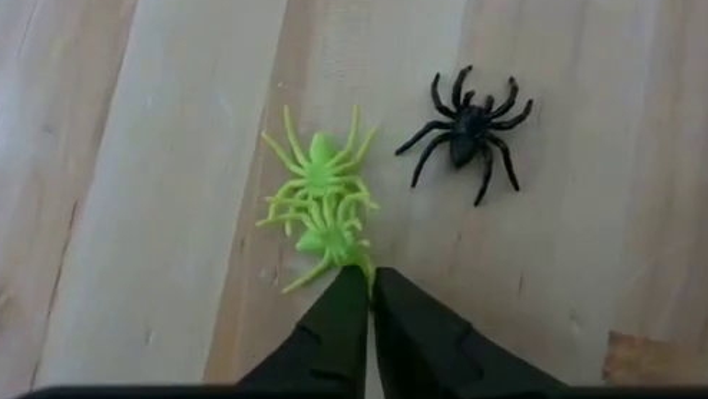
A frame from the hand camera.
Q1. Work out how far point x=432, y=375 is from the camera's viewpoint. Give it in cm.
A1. 6.5 centimetres.

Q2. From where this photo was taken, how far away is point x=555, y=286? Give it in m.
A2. 0.108 metres.

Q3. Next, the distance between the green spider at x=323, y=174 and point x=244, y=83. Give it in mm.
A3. 33 millimetres.

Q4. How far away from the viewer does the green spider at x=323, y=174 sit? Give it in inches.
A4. 4.5 inches.

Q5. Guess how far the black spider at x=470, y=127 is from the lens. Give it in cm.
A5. 11.1 centimetres.

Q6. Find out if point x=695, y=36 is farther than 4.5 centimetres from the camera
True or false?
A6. True.

